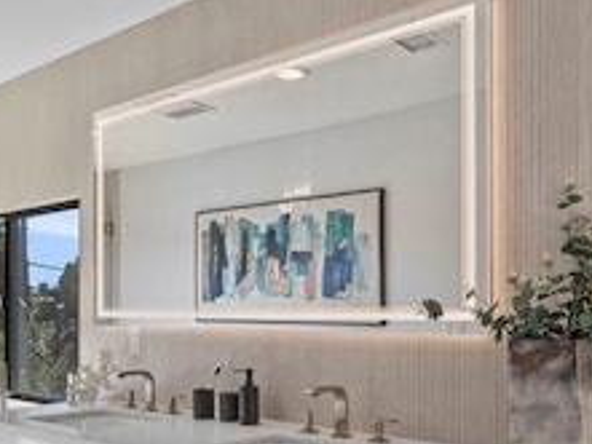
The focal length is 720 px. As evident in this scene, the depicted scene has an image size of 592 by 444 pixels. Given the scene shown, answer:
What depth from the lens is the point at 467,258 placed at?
2029 millimetres

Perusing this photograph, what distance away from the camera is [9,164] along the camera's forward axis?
3.90 metres

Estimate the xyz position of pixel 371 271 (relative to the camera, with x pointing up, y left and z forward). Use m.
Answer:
(-0.16, -0.24, 2.26)

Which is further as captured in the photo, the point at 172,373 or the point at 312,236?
the point at 172,373

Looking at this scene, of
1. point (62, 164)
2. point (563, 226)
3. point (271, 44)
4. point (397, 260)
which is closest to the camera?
point (563, 226)

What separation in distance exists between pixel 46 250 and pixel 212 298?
4.85ft

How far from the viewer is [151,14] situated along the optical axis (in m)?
3.15

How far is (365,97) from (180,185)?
3.03ft

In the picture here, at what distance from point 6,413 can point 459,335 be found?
1.81m

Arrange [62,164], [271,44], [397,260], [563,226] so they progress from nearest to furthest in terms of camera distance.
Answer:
[563,226], [397,260], [271,44], [62,164]

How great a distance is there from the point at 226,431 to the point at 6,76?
2.49 m

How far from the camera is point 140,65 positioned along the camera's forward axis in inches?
126

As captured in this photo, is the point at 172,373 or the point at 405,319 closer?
the point at 405,319

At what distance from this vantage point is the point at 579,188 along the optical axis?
187cm

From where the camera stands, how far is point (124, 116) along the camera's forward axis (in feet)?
10.5

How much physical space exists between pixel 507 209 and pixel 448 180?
8.0 inches

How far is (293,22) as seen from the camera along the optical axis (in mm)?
2612

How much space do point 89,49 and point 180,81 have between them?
733 millimetres

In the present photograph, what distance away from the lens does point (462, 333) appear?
203 centimetres

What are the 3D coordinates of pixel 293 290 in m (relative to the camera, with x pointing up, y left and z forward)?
(-0.25, 0.01, 2.47)

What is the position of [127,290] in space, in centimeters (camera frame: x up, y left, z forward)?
(-31, 72, 310)

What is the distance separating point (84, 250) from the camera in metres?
3.37

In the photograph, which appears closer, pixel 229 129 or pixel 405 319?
pixel 405 319
